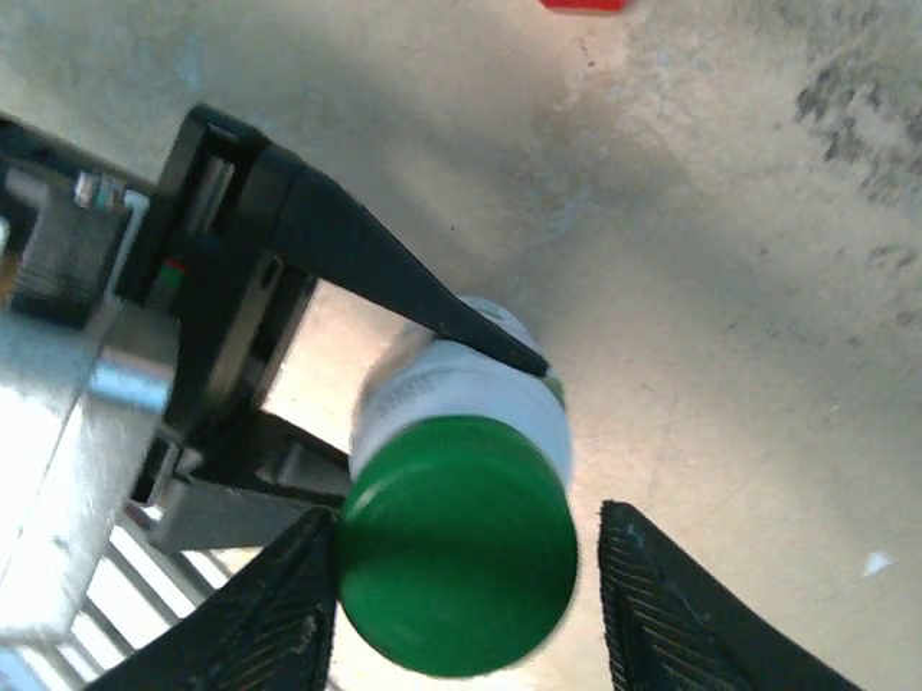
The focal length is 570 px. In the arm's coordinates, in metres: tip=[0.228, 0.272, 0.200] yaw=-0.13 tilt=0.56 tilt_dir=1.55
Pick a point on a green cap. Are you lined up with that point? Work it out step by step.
Green cap: pixel (458, 562)
Where the gripper would land: (469, 534)
Gap right in the image ≈ -0.001 m
Gap up in the image ≈ -0.001 m
Image right, in the arm's axes = (cos(yaw), sin(yaw)) = (cos(-0.13), sin(-0.13)) = (0.992, -0.130)
Image up, in the arm's axes = (-sin(yaw), cos(yaw)) = (0.130, 0.992)
Move = gap right · image right + gap up · image up = -0.001 · (0.992, -0.130) + (-0.001) · (0.130, 0.992) = (-0.001, -0.001) m
Target = tip + move = (0.228, 0.272) + (-0.001, -0.001) = (0.227, 0.271) m
Distance to move = √((-0.001)² + (-0.001)²) = 0.001 m
Lined up (within 0.02 m)? 0.001 < 0.02, so yes
